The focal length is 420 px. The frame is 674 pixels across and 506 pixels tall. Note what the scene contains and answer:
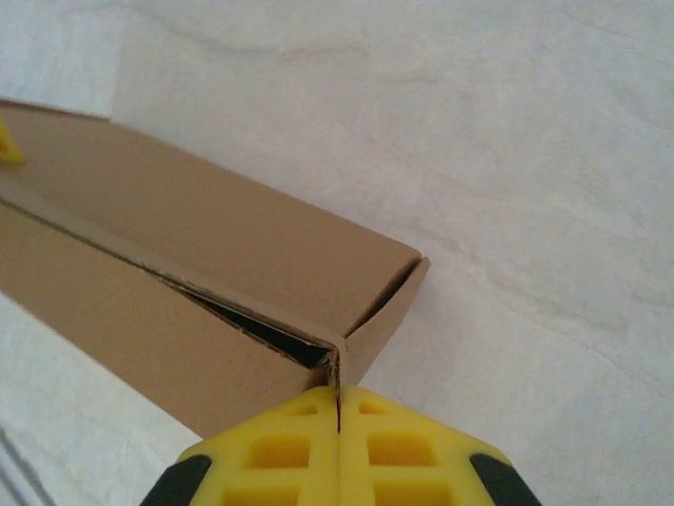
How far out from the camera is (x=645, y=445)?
0.259 m

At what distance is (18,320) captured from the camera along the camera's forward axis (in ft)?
1.171

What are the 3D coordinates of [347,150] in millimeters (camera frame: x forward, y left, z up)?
(315, -11, 79)

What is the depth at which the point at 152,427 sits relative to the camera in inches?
12.72

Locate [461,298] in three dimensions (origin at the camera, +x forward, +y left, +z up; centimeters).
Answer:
(28.9, -9.1, -3.1)

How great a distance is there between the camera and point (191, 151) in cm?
34.0

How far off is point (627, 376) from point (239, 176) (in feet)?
0.988

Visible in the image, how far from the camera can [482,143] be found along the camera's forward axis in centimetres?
29.7

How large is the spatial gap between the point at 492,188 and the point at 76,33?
1.282 feet

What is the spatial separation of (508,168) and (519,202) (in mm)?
26

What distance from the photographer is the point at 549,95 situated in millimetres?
291

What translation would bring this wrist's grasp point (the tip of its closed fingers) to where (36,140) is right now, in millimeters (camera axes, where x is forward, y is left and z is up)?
(125, 159, 96)

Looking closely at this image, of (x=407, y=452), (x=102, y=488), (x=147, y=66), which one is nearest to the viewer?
(x=407, y=452)

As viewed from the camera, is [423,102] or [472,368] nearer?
[472,368]

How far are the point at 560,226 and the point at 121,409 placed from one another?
0.359m

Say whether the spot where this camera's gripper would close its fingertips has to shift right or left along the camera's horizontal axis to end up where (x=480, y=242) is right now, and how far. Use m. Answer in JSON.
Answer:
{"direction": "right", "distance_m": 0.103}

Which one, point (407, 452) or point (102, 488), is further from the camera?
point (102, 488)

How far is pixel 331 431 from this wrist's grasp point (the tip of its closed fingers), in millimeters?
23

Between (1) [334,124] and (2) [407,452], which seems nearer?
(2) [407,452]

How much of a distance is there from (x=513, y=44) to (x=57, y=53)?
0.395m

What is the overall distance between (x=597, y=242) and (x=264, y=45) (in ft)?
0.957

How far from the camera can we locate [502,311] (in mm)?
283

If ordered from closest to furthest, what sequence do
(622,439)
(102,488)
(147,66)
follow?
(622,439), (102,488), (147,66)

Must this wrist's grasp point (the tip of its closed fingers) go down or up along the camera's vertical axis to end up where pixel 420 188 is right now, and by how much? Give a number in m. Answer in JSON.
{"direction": "up", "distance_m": 0.083}

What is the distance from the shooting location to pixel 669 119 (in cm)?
27.4

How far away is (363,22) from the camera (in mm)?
323

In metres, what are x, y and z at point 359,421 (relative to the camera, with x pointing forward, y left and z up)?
(0.075, -0.005, -0.030)
